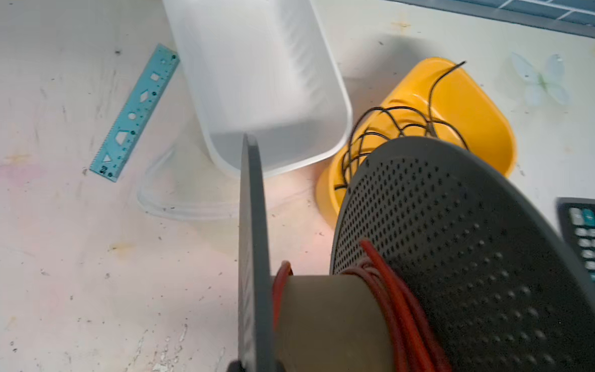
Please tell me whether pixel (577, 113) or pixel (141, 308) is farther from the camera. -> pixel (577, 113)
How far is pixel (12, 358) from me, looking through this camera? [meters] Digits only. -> 0.288
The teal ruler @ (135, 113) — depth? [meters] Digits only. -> 0.360
